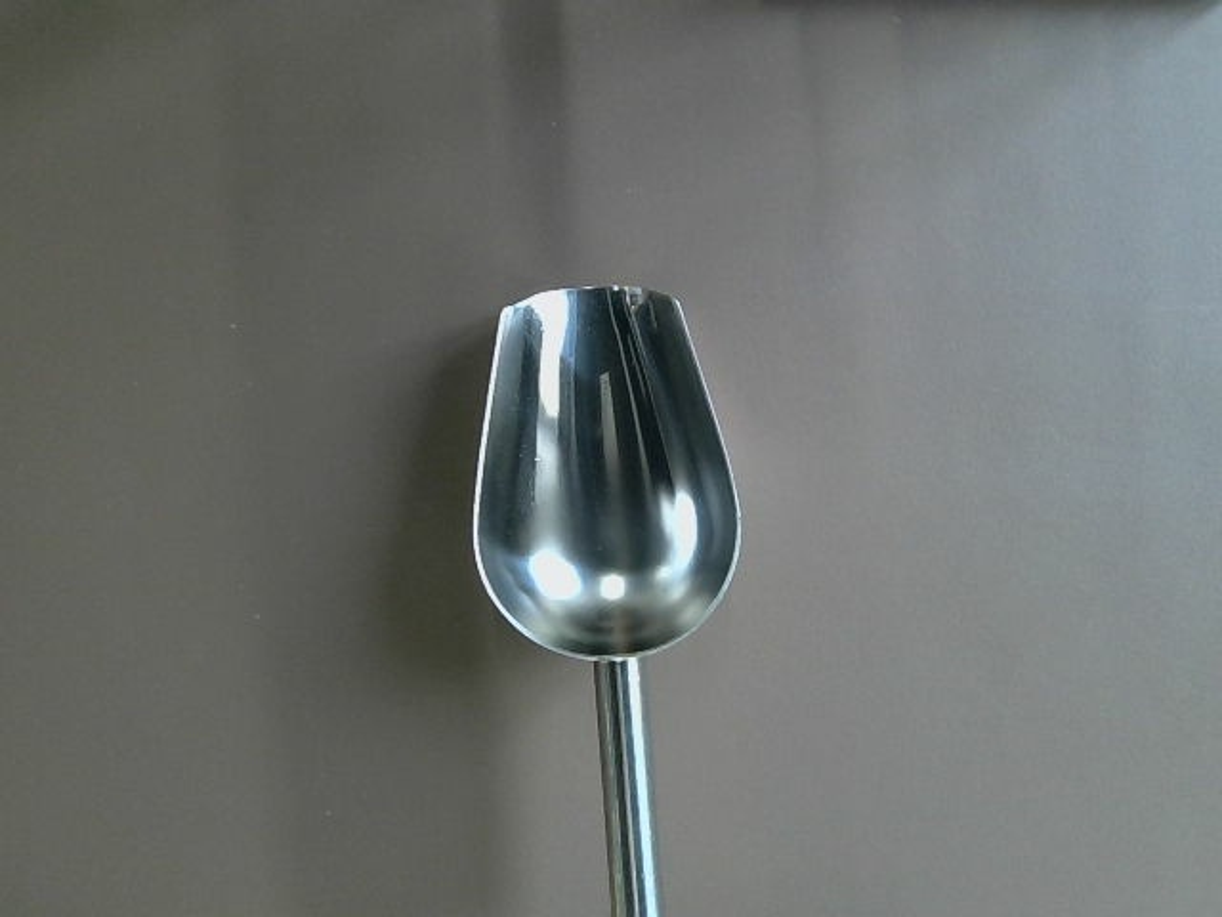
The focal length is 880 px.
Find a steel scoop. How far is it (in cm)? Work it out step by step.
Position in the image: (602, 480)
Endpoints: (493, 601), (718, 601)
Size in pixels = 718 - 493 = 225 px
Actual size: about 8.1 cm
Distance = focal length * actual size / size in pixels = 880 * 8.1 / 225 = 31.7 cm
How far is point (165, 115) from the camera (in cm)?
36.1
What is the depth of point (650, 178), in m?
0.363
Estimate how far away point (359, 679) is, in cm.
36.0
